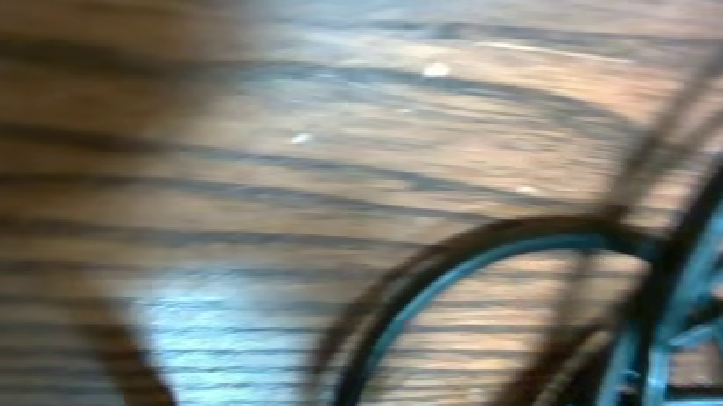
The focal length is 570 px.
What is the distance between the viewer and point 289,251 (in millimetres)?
82

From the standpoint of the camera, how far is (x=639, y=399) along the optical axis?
118mm

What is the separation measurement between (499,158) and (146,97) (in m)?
0.051

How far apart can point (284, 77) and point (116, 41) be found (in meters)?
0.020

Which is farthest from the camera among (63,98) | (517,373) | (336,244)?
(517,373)

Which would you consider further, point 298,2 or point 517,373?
point 517,373

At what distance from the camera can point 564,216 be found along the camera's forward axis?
97 mm

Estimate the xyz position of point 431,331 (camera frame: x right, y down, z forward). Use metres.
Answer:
(0.012, 0.022, 0.099)

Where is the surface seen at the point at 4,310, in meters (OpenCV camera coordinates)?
(-0.048, 0.014, 0.071)

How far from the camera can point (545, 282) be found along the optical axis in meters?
0.102

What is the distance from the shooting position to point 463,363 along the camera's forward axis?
0.345 feet

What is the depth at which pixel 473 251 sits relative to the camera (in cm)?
9.4

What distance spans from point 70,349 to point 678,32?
0.322 ft

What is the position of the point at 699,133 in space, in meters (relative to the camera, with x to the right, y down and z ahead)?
(0.053, -0.011, 0.098)

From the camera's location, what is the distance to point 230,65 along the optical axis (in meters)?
0.068

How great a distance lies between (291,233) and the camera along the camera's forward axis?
8.1 cm

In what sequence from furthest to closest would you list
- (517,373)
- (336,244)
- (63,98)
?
(517,373), (336,244), (63,98)

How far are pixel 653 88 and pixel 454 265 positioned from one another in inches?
1.54

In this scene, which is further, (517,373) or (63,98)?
(517,373)

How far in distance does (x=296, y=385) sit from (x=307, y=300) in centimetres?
1.8

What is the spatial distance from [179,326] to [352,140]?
3.7cm

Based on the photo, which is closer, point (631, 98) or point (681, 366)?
point (631, 98)

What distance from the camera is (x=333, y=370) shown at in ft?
0.313
